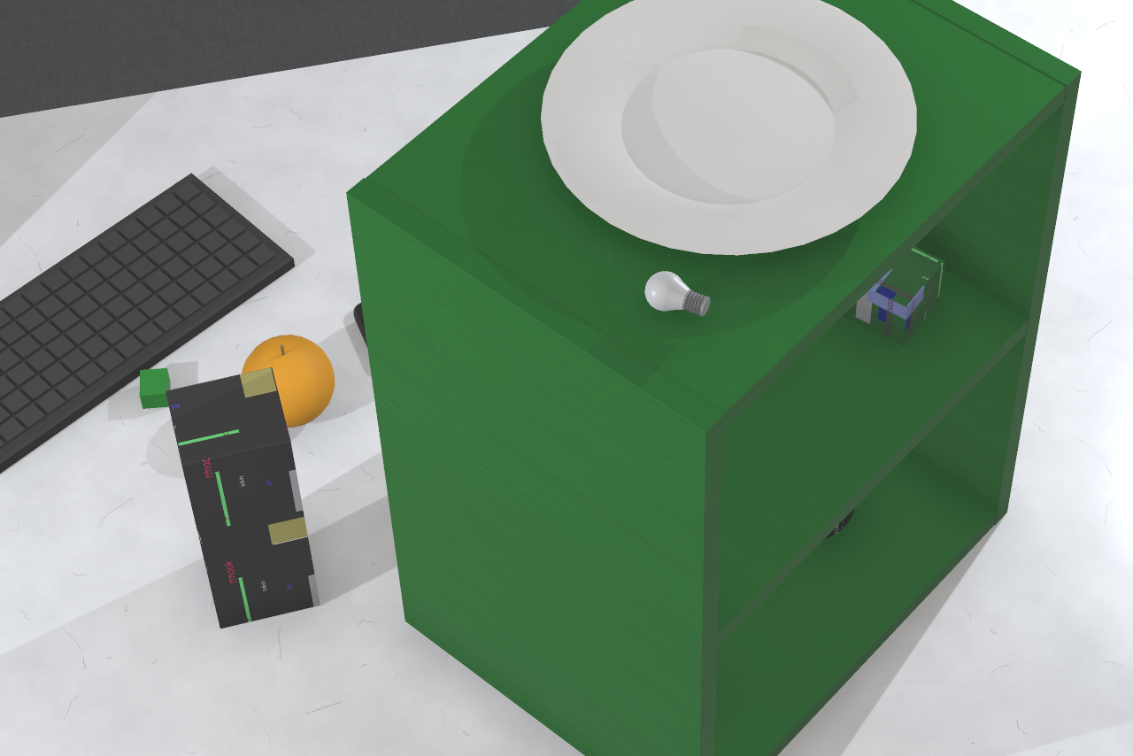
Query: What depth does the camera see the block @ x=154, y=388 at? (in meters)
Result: 2.09 metres
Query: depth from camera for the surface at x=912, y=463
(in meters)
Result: 2.02 metres
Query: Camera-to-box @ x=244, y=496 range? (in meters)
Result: 1.86 metres
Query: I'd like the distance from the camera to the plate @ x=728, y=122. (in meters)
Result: 1.63 metres
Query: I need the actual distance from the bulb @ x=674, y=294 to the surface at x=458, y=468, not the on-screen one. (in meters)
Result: 0.27 metres
